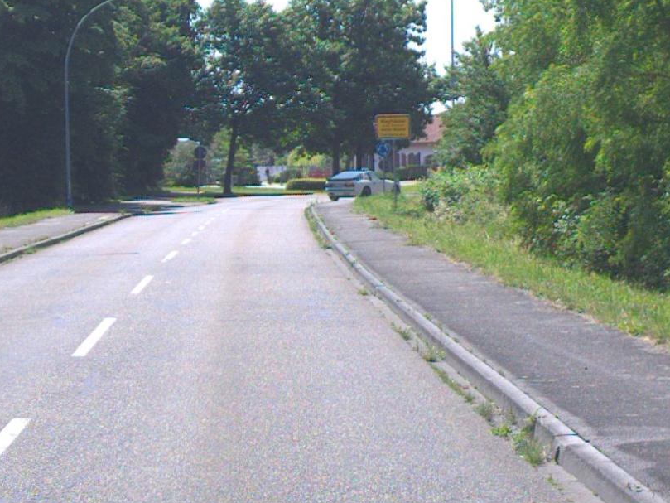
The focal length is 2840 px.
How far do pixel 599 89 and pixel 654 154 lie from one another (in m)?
1.63

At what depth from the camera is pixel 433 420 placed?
1750 centimetres

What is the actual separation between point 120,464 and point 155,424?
2.39 metres

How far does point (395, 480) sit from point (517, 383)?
16.7ft

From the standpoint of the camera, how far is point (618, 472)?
13.6 metres

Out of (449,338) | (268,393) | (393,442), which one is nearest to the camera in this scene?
(393,442)

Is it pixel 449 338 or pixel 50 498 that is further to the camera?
pixel 449 338

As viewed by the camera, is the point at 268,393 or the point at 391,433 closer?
the point at 391,433

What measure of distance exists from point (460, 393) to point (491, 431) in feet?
8.55

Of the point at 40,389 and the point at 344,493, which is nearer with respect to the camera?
the point at 344,493

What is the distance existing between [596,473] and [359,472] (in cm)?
123

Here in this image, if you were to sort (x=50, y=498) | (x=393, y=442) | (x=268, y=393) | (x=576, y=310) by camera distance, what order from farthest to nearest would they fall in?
(x=576, y=310) → (x=268, y=393) → (x=393, y=442) → (x=50, y=498)

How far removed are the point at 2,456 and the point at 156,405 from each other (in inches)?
135

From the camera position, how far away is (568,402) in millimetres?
17489

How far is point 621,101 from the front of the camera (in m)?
36.3

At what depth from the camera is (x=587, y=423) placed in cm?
1611

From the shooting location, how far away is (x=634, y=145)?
37.2 m

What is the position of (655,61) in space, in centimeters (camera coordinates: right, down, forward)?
(404, -237, 3581)

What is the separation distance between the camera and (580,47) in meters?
41.2

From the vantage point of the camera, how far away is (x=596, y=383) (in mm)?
18629

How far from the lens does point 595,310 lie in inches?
1089

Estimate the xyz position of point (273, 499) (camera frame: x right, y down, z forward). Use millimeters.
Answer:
(-289, 1159, 13390)

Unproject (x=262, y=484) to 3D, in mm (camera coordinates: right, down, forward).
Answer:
(-356, 1126, 13856)
